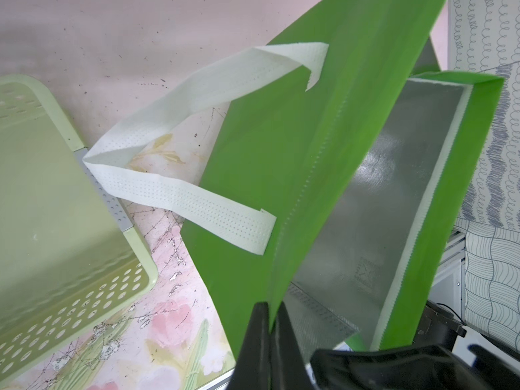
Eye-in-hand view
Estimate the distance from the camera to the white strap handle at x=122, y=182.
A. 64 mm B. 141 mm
B. 141 mm
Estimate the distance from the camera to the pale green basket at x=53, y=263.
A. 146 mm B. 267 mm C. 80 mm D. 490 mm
B. 267 mm
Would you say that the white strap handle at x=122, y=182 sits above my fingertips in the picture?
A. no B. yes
B. yes
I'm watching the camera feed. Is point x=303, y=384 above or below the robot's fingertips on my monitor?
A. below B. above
A. below
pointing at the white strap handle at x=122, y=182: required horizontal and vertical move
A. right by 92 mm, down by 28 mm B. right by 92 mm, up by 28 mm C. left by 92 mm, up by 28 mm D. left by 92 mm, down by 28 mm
C. left by 92 mm, up by 28 mm
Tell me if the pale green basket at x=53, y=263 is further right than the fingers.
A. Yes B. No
B. No
